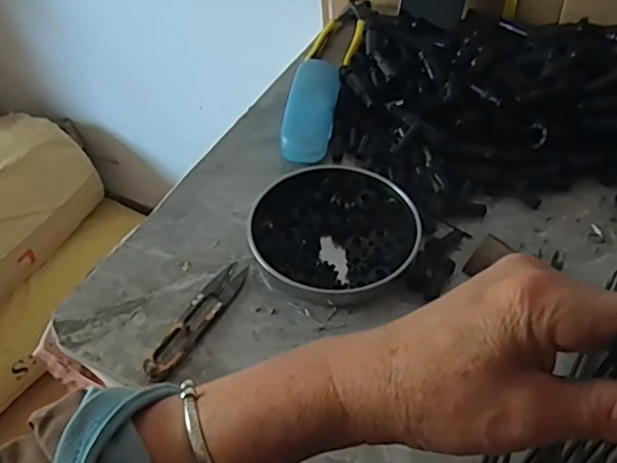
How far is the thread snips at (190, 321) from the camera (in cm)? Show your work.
Opposite edges: (247, 265), (152, 382)
Actual size: about 11.5 cm
Size in pixels = sqrt((247 - 152)^2 + (382 - 265)^2) = 151 px
Focal length: about 590 px
Distance = focal length * actual size / size in pixels = 590 * 11.5 / 151 = 44.9 cm
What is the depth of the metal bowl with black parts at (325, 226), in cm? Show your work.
Opposite edges: (248, 232), (422, 232)
Actual size: about 14.8 cm
Size in pixels = 422 - 248 = 174 px
Distance = focal length * actual size / size in pixels = 590 * 14.8 / 174 = 50.2 cm
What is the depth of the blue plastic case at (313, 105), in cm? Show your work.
Opposite edges: (318, 59), (299, 163)
Actual size: about 11.0 cm
Size in pixels = sqrt((318 - 299)^2 + (163 - 59)^2) = 106 px
Distance = focal length * actual size / size in pixels = 590 * 11.0 / 106 = 61.2 cm
